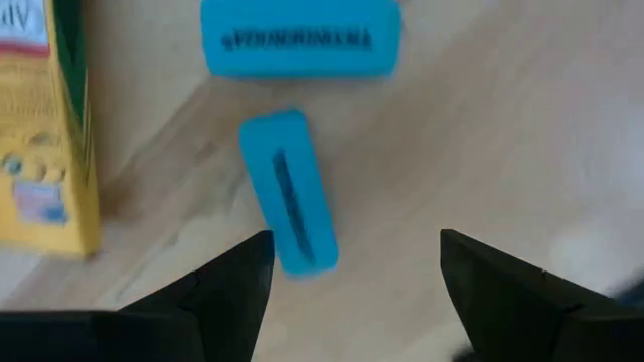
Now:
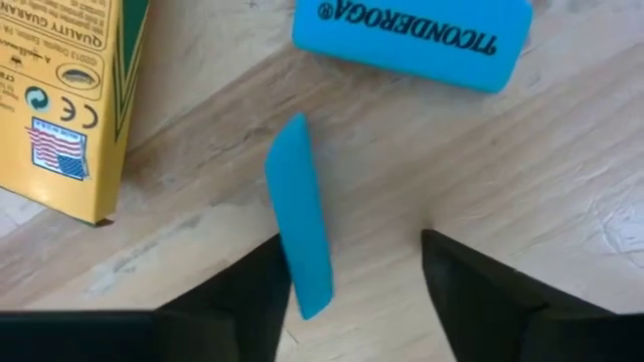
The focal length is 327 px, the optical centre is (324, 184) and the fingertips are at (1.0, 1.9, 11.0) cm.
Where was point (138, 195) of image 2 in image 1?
[119, 228]
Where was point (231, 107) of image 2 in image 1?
[180, 133]
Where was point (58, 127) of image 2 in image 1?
[35, 185]
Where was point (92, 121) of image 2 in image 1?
[61, 173]
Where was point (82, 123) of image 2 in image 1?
[53, 177]
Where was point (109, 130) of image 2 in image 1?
[77, 177]
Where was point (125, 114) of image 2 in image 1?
[89, 160]
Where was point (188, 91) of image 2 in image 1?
[140, 129]
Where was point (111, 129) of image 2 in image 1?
[79, 176]
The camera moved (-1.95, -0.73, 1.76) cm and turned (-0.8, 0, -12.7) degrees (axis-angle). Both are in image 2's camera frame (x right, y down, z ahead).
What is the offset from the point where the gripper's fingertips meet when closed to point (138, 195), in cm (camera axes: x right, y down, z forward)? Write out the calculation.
In image 1: (119, 228)
Lens distortion: small
Corrected for the turn = (119, 228) rotated by (0.8, 0, 12.7) degrees = (115, 177)
Disparity in x = 115 - 138 = -23 px
Pixels from centre = 115 - 324 = -209 px
Depth = (focal length · move right - pixels from centre · move ahead) / disparity = (327 · (-1.95) - (-209) · 1.76) / (-23) = (-637.65 - (-367.84)) / (-23) = -269.81 / (-23) = 11.7 cm
Right of the camera = (x - centre x) · depth / focal length = (138 - 324) · 11.7 / 327 = -6.7 cm
Down from the camera = (y - centre y) · depth / focal length = (195 - 184) · 11.7 / 327 = 0.4 cm
From the fingertips = (right, down, depth) - fingertips = (-6.7, 0.4, 11.7) - (1.0, 1.9, 11.0) = (-7.7, -1.5, 0.7) cm
Between the fingers? no
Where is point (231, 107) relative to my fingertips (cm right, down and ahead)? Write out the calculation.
In image 1: (180, 133)
Lens distortion: small
Corrected for the turn = (180, 133) rotated by (0.8, 0, 12.7) degrees = (195, 98)
Disparity in x = 195 - 231 = -36 px
Pixels from centre = 195 - 324 = -129 px
Depth = (focal length · move right - pixels from centre · move ahead) / disparity = (327 · (-1.95) - (-129) · 1.76) / (-36) = (-637.65 - (-227.04)) / (-36) = -410.61 / (-36) = 11.4 cm
Right of the camera = (x - centre x) · depth / focal length = (231 - 324) · 11.4 / 327 = -3.2 cm
Down from the camera = (y - centre y) · depth / focal length = (107 - 184) · 11.4 / 327 = -2.7 cm
From the fingertips = (right, down, depth) - fingertips = (-3.2, -2.7, 11.4) - (1.0, 1.9, 11.0) = (-4.2, -4.6, 0.4) cm
Between the fingers? no
